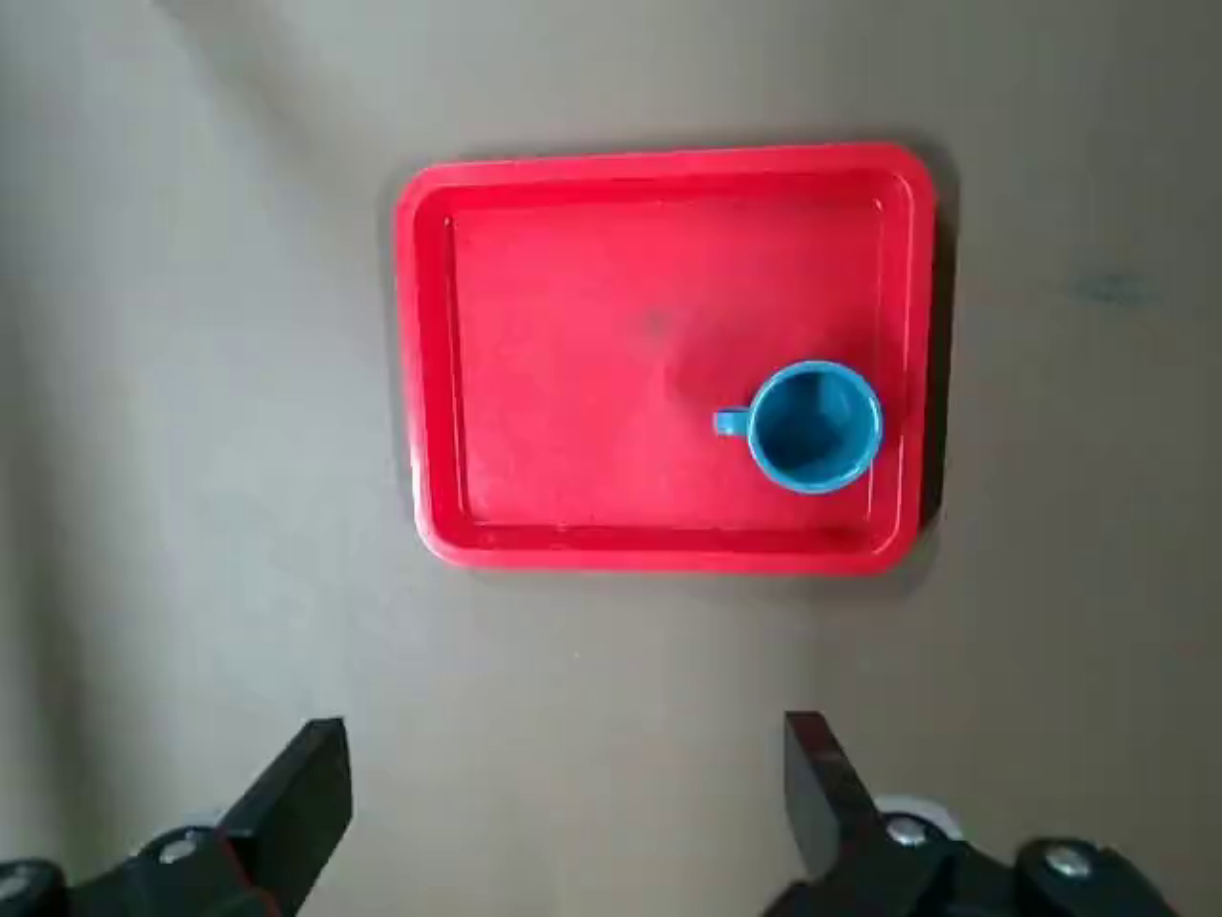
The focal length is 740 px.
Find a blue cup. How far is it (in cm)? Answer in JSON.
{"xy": [812, 421], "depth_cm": 48.8}
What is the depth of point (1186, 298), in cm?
45.2
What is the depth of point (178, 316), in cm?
53.5
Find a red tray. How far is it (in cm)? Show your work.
Location: (596, 300)
Endpoints: (405, 358), (925, 358)
Apparent size = 925 - 405 = 520 px
Actual size ~ 33.1 cm
Distance = focal length * actual size / apparent size = 740 * 33.1 / 520 = 47.1 cm
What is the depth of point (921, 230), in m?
0.44
